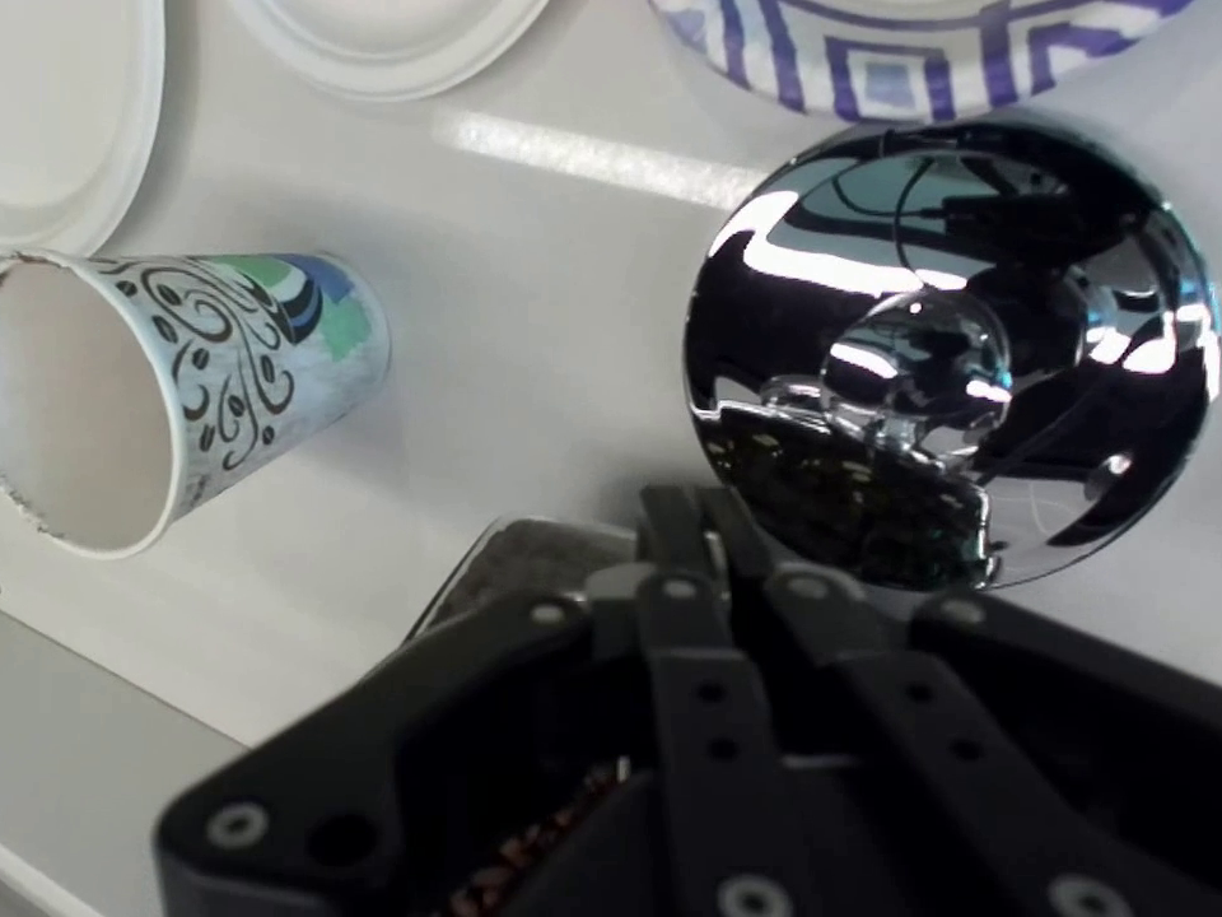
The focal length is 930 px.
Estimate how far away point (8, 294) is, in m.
0.259
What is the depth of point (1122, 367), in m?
0.223
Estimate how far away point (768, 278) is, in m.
0.253
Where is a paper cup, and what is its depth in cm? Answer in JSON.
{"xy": [126, 396], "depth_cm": 29.9}
